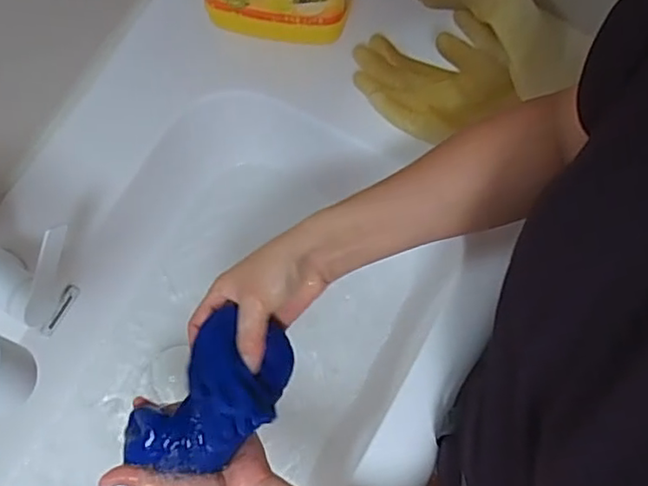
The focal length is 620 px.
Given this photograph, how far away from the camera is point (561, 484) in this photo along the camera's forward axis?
11.09 inches

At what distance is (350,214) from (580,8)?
1.094ft

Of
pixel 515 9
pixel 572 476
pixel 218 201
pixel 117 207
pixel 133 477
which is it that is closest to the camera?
pixel 572 476

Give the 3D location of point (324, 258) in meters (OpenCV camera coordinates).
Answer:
(-0.001, 0.012, 0.483)

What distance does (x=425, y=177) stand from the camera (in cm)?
48.8

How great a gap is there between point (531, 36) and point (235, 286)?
361mm

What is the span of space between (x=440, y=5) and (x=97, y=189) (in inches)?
15.72

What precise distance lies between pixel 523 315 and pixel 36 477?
53.7cm

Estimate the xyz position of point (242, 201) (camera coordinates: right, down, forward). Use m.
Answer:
(-0.096, -0.047, 0.715)

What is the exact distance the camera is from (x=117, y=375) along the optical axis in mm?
665

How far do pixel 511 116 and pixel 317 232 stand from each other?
0.171 m

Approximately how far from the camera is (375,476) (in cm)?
52.9

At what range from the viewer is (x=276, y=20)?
60.6 cm

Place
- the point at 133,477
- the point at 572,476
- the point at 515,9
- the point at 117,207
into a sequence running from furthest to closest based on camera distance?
1. the point at 117,207
2. the point at 515,9
3. the point at 133,477
4. the point at 572,476

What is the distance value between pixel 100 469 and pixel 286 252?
34.9 cm

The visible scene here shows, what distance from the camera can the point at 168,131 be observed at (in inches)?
24.84

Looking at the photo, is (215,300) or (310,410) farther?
(310,410)

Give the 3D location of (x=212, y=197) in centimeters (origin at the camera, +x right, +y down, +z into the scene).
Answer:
(-12.7, -5.1, 69.6)

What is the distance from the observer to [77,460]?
24.78 inches

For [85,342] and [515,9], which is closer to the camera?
[515,9]

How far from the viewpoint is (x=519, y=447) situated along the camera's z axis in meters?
0.331

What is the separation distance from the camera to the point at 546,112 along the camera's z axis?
1.532 ft

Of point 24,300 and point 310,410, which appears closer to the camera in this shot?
point 24,300
